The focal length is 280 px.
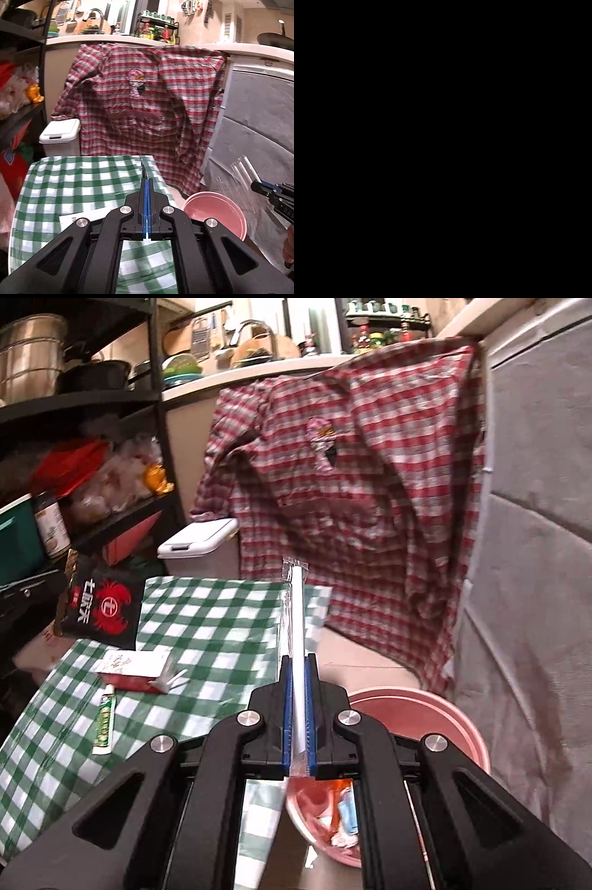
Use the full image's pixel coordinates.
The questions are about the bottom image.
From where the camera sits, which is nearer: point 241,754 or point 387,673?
point 241,754

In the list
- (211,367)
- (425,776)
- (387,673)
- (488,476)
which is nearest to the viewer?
(425,776)

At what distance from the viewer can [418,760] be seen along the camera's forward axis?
6.4cm

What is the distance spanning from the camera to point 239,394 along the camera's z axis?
673mm

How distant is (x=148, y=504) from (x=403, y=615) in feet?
2.602

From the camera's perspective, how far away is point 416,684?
677mm

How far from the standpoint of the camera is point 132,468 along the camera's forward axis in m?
0.761

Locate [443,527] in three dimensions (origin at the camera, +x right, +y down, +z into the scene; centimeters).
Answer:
(24.7, -11.1, 41.4)

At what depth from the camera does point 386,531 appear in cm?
58.6

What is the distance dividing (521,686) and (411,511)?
35.9 cm

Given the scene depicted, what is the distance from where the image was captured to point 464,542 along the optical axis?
423 millimetres

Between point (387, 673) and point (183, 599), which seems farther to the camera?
point (387, 673)

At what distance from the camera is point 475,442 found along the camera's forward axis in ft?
1.119

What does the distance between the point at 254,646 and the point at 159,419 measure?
2.699 ft

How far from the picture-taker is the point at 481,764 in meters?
0.236

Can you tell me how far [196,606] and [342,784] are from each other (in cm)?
42.3

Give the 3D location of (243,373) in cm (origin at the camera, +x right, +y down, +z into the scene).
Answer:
(-15.5, -65.6, 63.0)

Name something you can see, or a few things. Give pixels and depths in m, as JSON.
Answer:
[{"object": "pink bin", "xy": [457, 731], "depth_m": 0.297}, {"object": "black snack packet", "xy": [101, 610], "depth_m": 0.200}, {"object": "checked tablecloth", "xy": [207, 626], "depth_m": 0.463}, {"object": "wrapped drinking straw", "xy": [296, 617], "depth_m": 0.128}, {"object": "red-and-white carton", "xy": [133, 669], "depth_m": 0.332}, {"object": "small green tube", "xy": [104, 719], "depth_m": 0.295}]
